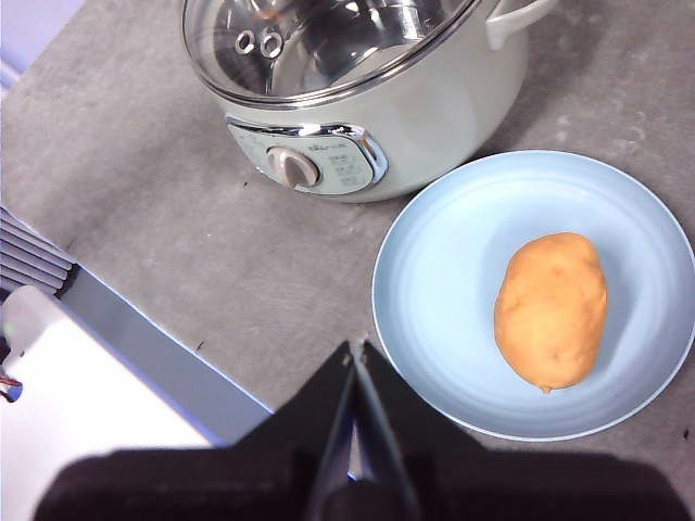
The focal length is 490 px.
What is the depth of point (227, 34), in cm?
38.3
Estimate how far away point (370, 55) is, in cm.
46.1
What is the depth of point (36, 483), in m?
0.41
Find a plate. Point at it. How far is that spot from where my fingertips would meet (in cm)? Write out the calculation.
Where the fingertips would meet: pixel (355, 353), depth ≈ 13.4 cm
Plate: pixel (456, 272), depth ≈ 36.0 cm
Ahead = object depth - fingertip depth = 36.0 - 13.4 = 22.6 cm
Right of the fingertips ≈ 7.4 cm
Down from the fingertips ≈ -1.6 cm
Straight-line distance = √(ahead² + right² + down²) = √(22.6² + 7.4² + (-1.6)²) = 23.8 cm
